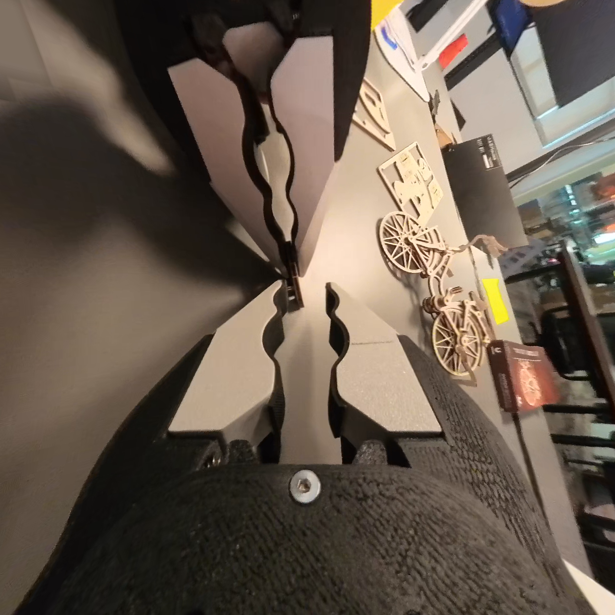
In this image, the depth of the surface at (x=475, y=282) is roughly 41.0 centimetres.
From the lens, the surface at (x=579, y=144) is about 52.7 centimetres away.
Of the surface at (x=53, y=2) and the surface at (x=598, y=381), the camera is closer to the surface at (x=53, y=2).
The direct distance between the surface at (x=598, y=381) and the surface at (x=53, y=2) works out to 283.9 centimetres.
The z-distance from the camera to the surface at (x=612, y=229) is 467.1 centimetres.
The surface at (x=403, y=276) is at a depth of 26.1 centimetres.
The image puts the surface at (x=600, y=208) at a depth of 435.8 centimetres.
